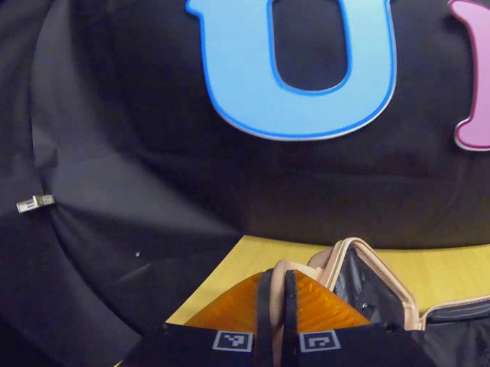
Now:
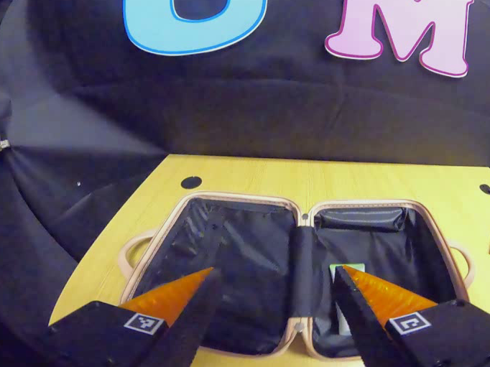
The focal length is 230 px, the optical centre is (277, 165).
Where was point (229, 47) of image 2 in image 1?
[349, 134]
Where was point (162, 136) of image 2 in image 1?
[237, 217]
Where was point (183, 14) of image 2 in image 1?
[289, 79]
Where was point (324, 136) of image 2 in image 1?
[429, 228]
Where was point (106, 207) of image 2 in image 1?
[167, 283]
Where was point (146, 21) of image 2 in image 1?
[237, 83]
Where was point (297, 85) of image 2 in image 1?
[417, 179]
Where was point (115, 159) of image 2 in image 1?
[181, 234]
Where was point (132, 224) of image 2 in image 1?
hidden
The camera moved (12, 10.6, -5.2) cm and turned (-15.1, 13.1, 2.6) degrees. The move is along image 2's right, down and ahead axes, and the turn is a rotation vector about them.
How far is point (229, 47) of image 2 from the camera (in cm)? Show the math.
Match in image 1: (349, 134)
Lens distortion: too large to triangulate
Depth by eye ≈ 38.0 cm
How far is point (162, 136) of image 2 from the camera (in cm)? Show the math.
Match in image 1: (237, 217)
Lens distortion: too large to triangulate
Depth by eye ≈ 59.9 cm
